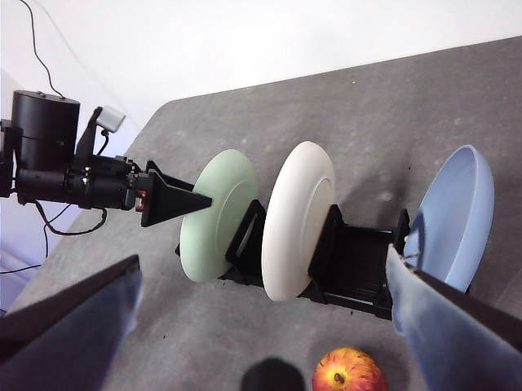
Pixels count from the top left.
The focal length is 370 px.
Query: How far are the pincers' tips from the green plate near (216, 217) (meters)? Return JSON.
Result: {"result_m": 0.344}
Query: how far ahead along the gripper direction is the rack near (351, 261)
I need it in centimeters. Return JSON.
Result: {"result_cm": 32.4}
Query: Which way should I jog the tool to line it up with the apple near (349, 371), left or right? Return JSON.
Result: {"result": "right"}
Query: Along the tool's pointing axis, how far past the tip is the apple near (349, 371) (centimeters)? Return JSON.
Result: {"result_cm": 16.2}
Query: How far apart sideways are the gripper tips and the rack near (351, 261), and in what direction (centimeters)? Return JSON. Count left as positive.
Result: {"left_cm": -11.6}
